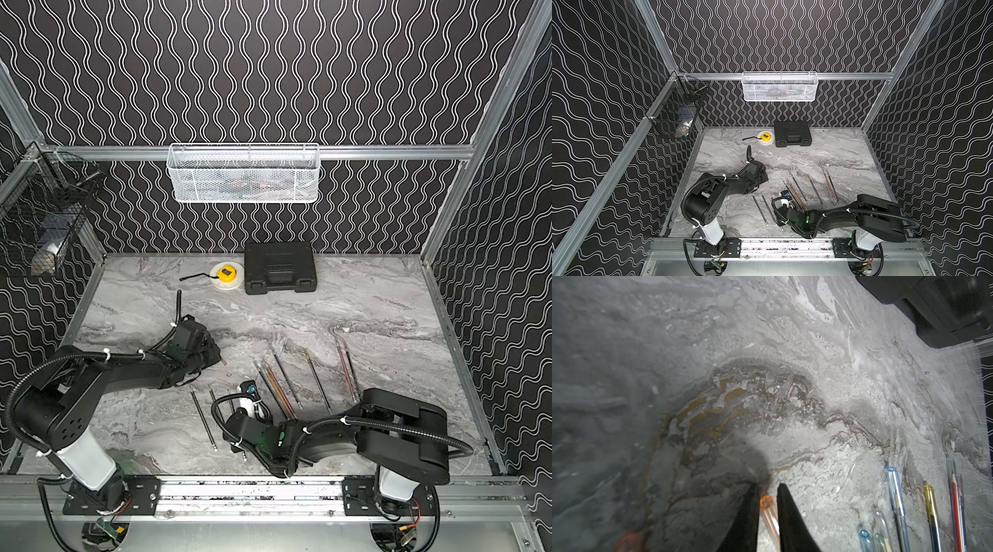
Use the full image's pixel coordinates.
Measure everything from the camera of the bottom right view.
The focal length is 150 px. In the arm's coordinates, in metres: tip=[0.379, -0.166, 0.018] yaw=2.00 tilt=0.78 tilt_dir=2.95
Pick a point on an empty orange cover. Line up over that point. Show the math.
Empty orange cover: at (766, 503)
Going straight down, the gripper lands at: (764, 491)
Error right in the image ≈ 0.001 m
Error up in the image ≈ -0.007 m
Image right, in the arm's axes = (cos(yaw), sin(yaw)) = (cos(2.00), sin(2.00)) = (-0.416, 0.909)
Image up, in the arm's axes = (-sin(yaw), cos(yaw)) = (-0.909, -0.416)
Move = error right × image right + error up × image up = 0.001 × (-0.416, 0.909) + (-0.007) × (-0.909, -0.416) = (0.006, 0.004) m
New position = tip + move = (0.379, -0.166) + (0.006, 0.004) = (0.385, -0.162) m
Length of the move = √(0.006² + 0.004²) = 0.007 m
Lined up before moving (within 0.02 m)? 0.007 < 0.02, so yes
